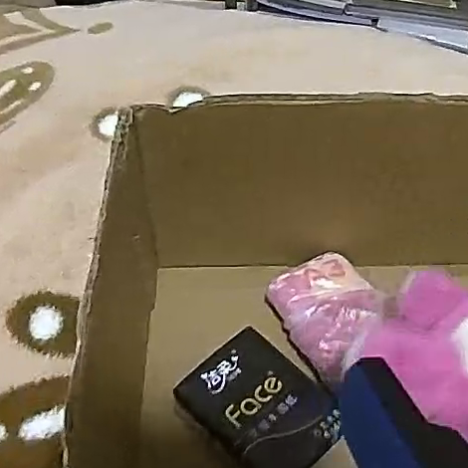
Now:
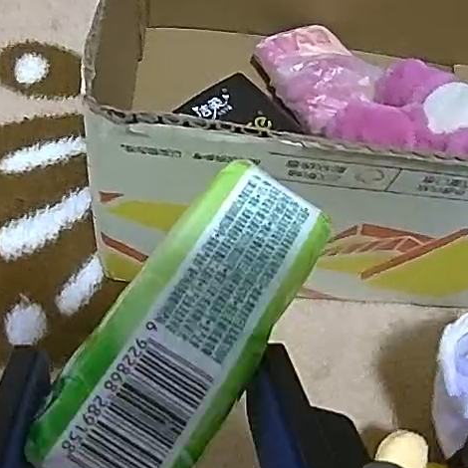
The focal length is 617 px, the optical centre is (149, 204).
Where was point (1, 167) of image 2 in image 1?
[22, 434]
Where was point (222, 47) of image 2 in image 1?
[235, 291]
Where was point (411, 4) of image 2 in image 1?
[425, 219]
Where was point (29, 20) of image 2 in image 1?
[40, 268]
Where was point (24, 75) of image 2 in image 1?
[39, 330]
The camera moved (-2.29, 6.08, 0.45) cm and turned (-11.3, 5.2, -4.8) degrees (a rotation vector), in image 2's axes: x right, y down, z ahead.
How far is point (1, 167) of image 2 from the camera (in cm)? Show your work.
Same point in image 1: (22, 434)
Lens distortion: too large to triangulate
Depth by eye ~ 26.3 cm
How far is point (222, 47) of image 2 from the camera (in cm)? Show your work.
Same point in image 1: (235, 291)
Lens distortion: small
Corrected for the turn = (235, 291) rotated by (11.3, -5.2, 4.8) degrees = (175, 173)
Shift in y = 173 - 47 = 126 px
Pixels from centre = 173 - 204 = -31 px
Depth = (focal length * move down - pixels from centre * move ahead) / shift = (617 * 6.08 - (-31) * 0.45) / 126 = (3751.36 - (-13.95)) / 126 = 3765.31 / 126 = 29.9 cm
